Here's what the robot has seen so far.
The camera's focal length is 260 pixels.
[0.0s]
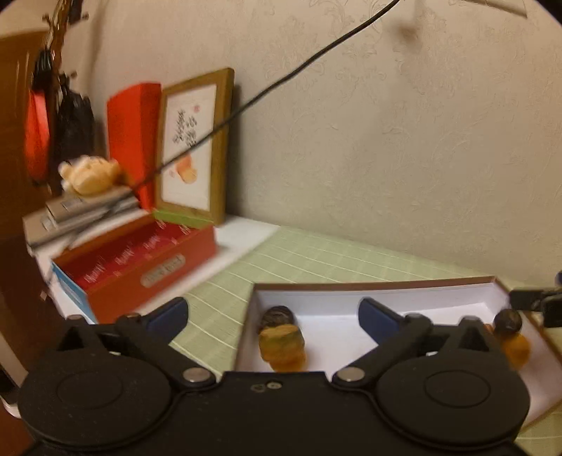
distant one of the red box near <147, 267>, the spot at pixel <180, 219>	The spot at pixel <180, 219>.
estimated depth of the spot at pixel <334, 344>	24.9 cm.
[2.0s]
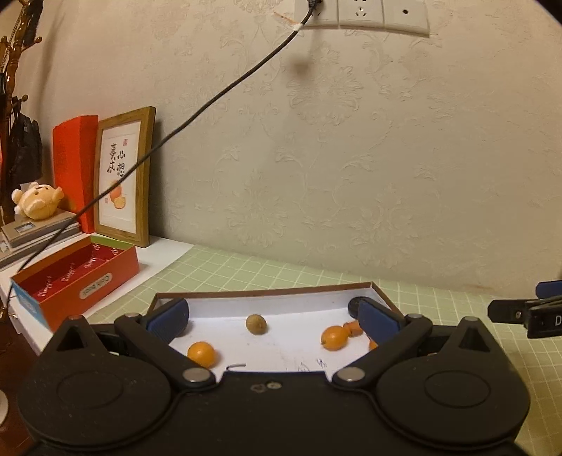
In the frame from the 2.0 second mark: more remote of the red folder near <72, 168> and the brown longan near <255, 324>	The red folder.
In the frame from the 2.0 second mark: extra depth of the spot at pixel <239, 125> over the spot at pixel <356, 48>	12.8 cm.
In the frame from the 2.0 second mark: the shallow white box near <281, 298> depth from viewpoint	36.7 cm.
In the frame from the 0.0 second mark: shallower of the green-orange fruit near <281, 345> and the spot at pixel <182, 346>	The green-orange fruit near <281, 345>.
